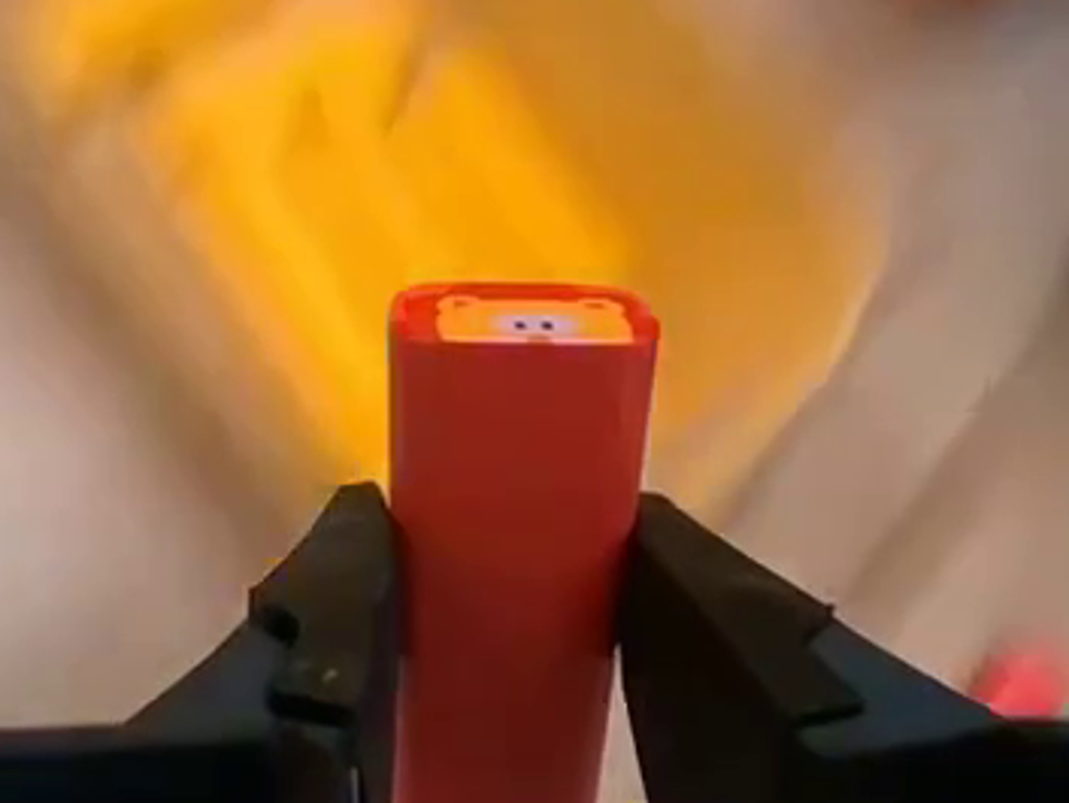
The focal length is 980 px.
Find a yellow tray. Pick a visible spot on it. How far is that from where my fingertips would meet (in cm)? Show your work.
Where the fingertips would meet: at (508, 557), depth ≈ 11.0 cm
Yellow tray: at (646, 168), depth ≈ 28.6 cm
Forward = object depth − fingertip depth = 28.6 − 11.0 = 17.6 cm
Right of the fingertips ≈ 5.7 cm
Down from the fingertips ≈ -8.3 cm
Total distance = √(forward² + right² + down²) = √(17.6² + 5.7² + (-8.3)²) = 20.3 cm
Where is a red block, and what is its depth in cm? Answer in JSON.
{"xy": [519, 359], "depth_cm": 8.9}
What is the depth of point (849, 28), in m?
0.365
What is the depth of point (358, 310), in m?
0.235
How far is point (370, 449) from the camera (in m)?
0.229
